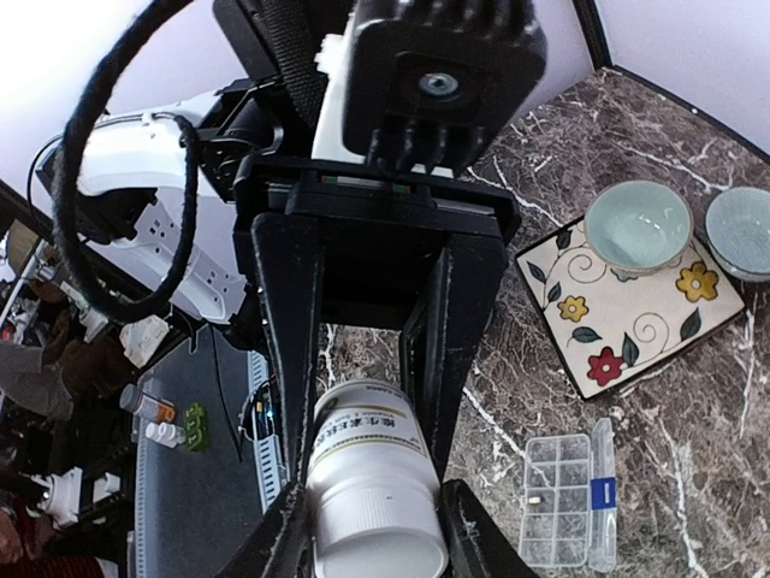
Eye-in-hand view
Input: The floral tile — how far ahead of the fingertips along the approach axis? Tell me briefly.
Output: Around 26.9cm forward.
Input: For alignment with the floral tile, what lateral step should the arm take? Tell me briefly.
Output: Roughly 25.4cm to the right.
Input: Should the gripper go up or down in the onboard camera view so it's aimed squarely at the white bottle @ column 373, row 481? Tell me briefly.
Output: Shift up, then it points at the white bottle @ column 373, row 481.
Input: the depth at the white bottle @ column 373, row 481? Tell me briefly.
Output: It's 7.9cm away.
